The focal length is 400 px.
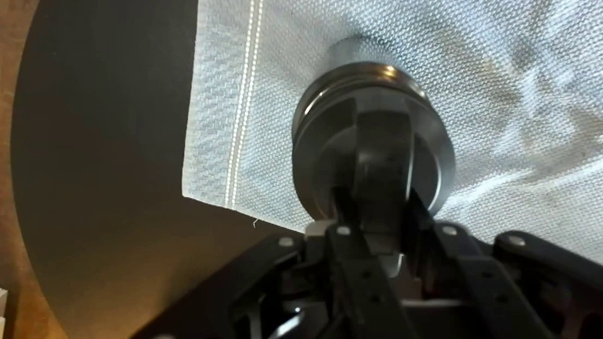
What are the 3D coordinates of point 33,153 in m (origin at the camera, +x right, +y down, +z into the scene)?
(-0.334, -0.020, 0.503)

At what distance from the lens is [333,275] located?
9.8 centimetres

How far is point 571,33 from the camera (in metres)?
0.38

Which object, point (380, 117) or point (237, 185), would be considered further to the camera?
point (237, 185)

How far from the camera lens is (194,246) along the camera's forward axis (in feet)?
1.71

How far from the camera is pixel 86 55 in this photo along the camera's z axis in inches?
17.55

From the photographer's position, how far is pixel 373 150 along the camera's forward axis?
0.15 metres

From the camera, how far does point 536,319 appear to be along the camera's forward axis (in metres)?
0.08

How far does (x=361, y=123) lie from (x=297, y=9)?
280 millimetres

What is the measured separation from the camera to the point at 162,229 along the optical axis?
0.52 meters

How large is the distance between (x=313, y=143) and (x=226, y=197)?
1.063 ft

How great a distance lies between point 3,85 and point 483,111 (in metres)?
1.50

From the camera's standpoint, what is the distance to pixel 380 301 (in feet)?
0.29

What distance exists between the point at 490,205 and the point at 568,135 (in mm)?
104

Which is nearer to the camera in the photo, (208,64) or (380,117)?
(380,117)

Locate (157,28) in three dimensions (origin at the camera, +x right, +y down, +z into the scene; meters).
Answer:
(-0.150, -0.147, 0.422)
